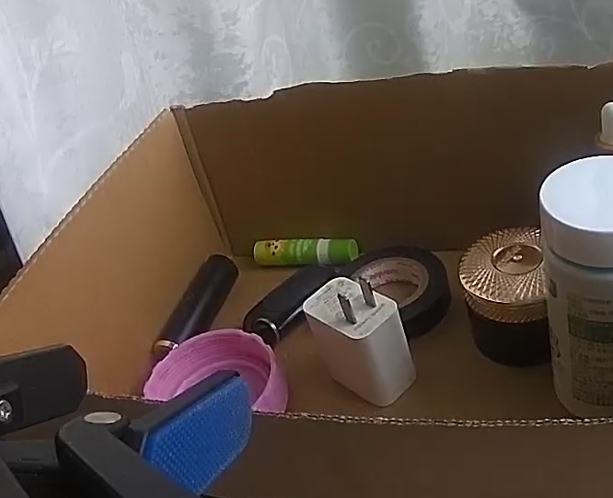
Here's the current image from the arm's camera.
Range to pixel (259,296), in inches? That's 15.8 inches.
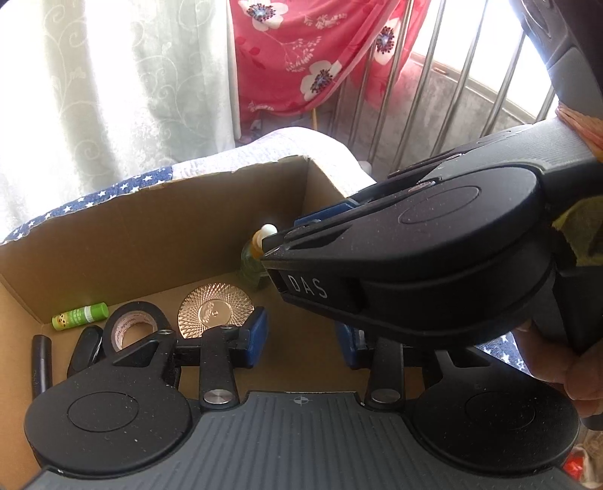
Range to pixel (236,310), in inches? That's 7.8 inches.
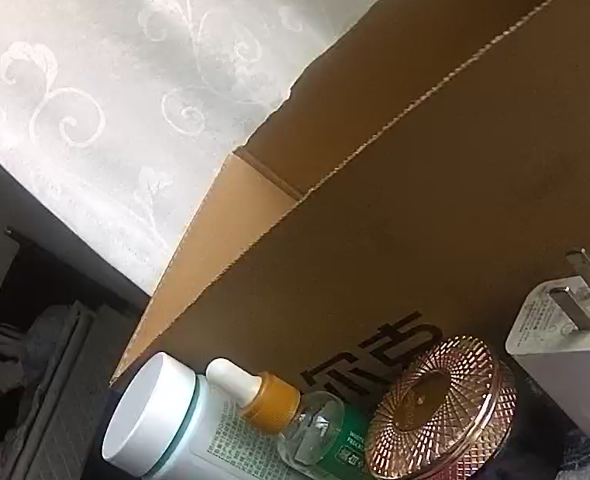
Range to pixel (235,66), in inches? That's 26.7 inches.
